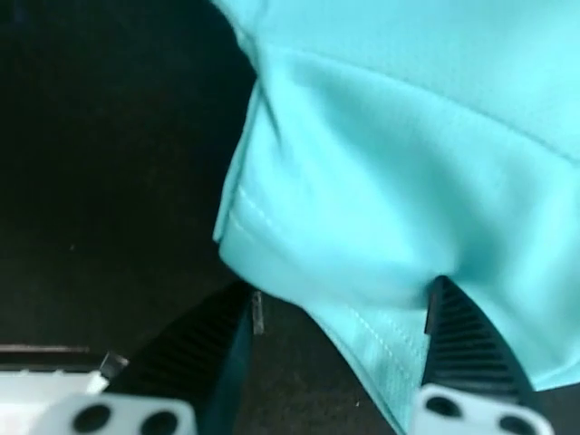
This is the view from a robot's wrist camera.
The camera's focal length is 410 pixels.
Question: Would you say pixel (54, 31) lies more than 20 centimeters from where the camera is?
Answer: nope

